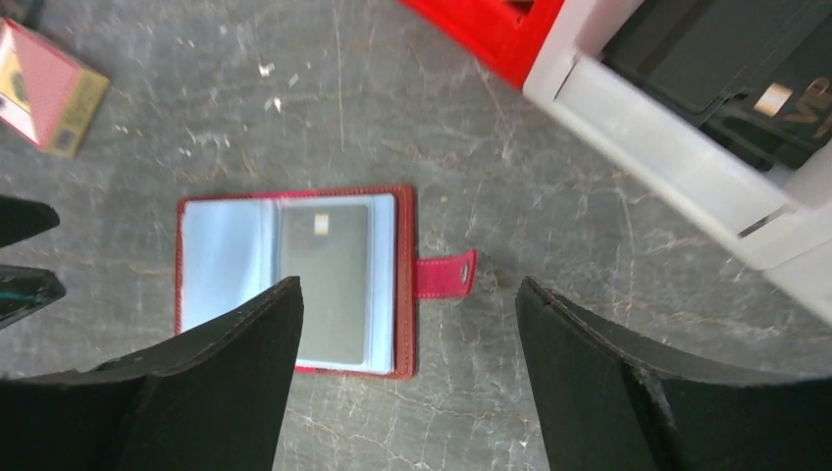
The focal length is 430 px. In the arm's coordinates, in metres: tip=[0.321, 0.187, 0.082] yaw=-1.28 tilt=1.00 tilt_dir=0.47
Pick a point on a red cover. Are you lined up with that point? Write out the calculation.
Red cover: pixel (435, 279)
Where the gripper would land if lowered straight down: (450, 281)
Error right in the image ~ -0.008 m
Error up in the image ~ 0.001 m
Image right, in the arm's axes = (cos(yaw), sin(yaw)) = (cos(-1.28), sin(-1.28)) = (0.287, -0.958)
Image up, in the arm's axes = (-sin(yaw), cos(yaw)) = (0.958, 0.287)
Move = error right * image right + error up * image up = -0.008 * (0.287, -0.958) + 0.001 * (0.958, 0.287) = (-0.001, 0.008) m
Goal = tip + move = (0.321, 0.187) + (-0.001, 0.008) = (0.320, 0.195) m
Distance to move = sqrt((-0.001)**2 + 0.008**2) = 0.008 m
Lined up (within 0.02 m)? 0.008 < 0.02, so yes
